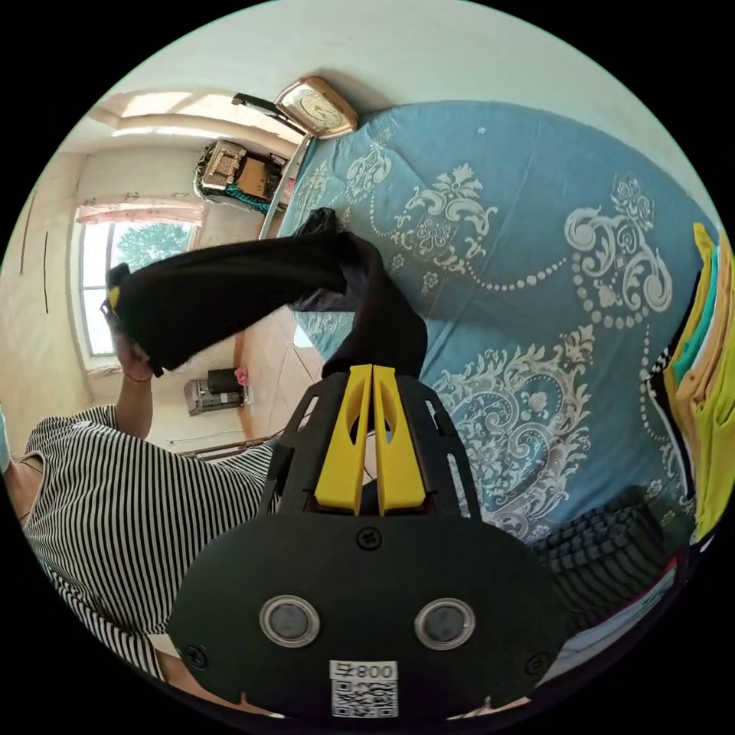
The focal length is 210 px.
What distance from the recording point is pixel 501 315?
0.309 m

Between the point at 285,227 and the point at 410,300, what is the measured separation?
2.660ft

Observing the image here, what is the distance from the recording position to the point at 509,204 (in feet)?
0.859

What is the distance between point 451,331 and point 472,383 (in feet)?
0.341

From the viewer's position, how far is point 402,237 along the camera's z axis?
0.434 metres

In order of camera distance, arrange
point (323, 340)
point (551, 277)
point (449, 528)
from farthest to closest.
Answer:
1. point (323, 340)
2. point (551, 277)
3. point (449, 528)

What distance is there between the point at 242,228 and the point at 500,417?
344.4 centimetres

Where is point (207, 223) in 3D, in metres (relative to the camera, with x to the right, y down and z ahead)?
(-2.116, -1.942, 1.903)

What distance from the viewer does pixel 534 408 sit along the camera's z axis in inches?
10.94

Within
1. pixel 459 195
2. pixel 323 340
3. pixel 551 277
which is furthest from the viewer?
pixel 323 340

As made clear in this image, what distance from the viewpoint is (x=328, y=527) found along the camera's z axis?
47mm

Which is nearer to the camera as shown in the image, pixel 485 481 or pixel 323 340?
pixel 485 481

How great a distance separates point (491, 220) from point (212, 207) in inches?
126.11

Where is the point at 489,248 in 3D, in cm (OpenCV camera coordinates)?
(21.3, -22.0, 30.7)

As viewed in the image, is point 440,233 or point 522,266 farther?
point 440,233

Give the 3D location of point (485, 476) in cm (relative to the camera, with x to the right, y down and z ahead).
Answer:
(21.3, 19.1, 33.4)

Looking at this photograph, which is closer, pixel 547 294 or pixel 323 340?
pixel 547 294

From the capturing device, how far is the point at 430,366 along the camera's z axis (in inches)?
16.18

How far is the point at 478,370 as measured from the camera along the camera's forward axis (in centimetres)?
34.5

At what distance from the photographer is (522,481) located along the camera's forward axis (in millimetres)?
284

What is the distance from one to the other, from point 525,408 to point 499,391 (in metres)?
0.053

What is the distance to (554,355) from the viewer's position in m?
0.252

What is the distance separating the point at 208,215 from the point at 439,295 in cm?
321.5
